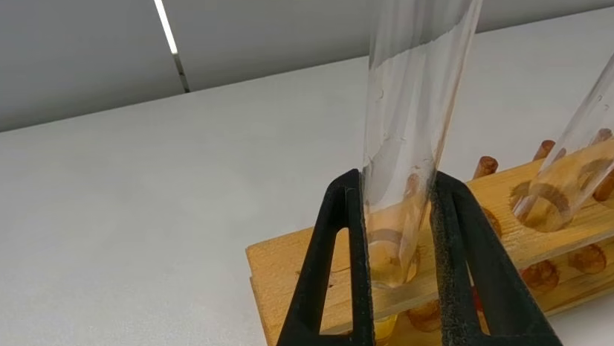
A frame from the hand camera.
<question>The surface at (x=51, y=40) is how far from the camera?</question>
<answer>0.302m.</answer>
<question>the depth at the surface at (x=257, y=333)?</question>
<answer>0.229m.</answer>
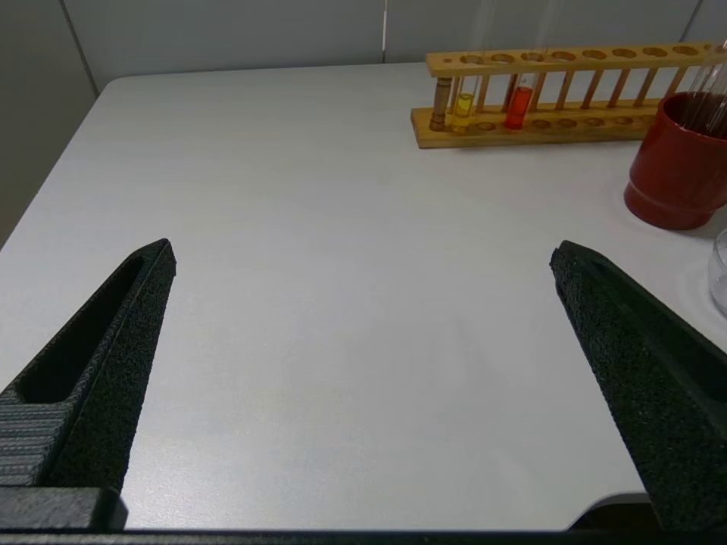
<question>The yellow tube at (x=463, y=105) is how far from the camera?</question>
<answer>0.526m.</answer>
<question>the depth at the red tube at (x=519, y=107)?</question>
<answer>0.513m.</answer>
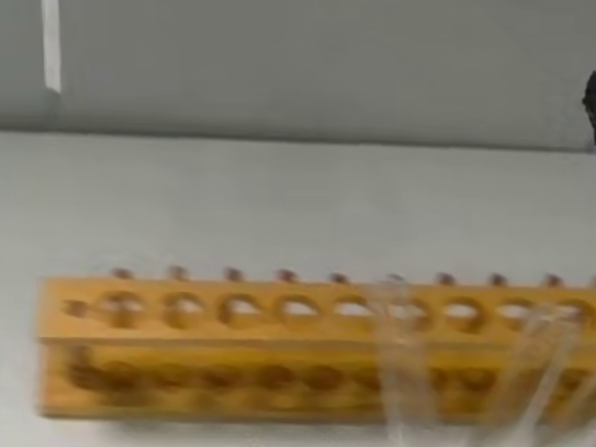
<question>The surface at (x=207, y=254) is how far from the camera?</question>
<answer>0.607m.</answer>
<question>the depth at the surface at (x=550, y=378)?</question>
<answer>0.547m.</answer>
